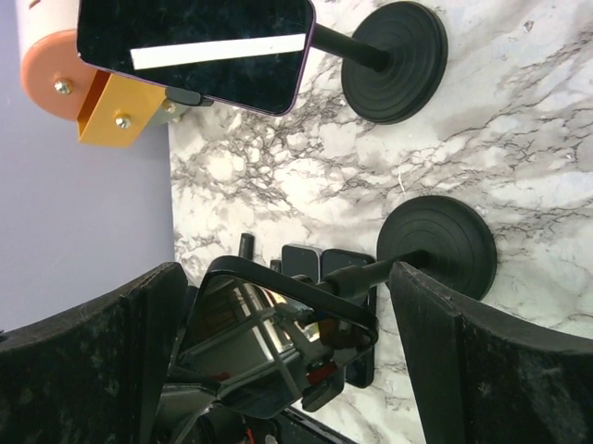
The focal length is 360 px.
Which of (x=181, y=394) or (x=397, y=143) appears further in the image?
(x=397, y=143)

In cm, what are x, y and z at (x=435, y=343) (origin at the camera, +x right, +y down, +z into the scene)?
(3.8, 3.3, 10.0)

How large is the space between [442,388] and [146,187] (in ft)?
2.545

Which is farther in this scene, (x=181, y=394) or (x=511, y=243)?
(x=511, y=243)

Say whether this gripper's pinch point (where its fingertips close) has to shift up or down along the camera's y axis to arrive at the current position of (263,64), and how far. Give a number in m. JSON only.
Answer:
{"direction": "up", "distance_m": 0.117}

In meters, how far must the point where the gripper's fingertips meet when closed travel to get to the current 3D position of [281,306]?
0.016

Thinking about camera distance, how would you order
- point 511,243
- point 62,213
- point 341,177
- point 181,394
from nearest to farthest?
point 181,394, point 511,243, point 341,177, point 62,213

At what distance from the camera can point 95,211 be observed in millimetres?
705

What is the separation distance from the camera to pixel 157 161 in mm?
784

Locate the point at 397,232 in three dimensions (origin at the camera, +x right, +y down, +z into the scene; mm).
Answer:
(94, 8, 350)

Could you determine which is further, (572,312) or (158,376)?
(572,312)

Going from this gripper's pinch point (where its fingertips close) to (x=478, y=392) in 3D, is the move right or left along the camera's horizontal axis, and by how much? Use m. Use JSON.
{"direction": "right", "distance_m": 0.044}

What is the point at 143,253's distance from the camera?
2.525ft

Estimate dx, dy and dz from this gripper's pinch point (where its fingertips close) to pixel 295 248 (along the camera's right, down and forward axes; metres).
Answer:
(0.000, 0.011, 0.317)

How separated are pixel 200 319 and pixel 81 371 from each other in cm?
7.8

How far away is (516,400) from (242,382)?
0.150 metres

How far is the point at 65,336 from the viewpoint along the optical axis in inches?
3.00

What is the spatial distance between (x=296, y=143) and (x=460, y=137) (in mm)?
212

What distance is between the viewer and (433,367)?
10.2 cm

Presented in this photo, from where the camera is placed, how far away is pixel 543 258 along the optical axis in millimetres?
276

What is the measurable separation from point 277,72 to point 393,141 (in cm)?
18.2

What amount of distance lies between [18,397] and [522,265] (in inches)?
12.60

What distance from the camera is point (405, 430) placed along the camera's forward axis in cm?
37.8

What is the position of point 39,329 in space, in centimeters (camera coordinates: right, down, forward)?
(-5.9, 2.4, 8.1)

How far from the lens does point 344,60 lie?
383 millimetres

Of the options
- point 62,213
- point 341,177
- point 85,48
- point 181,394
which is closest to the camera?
point 181,394

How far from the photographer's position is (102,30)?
0.225m
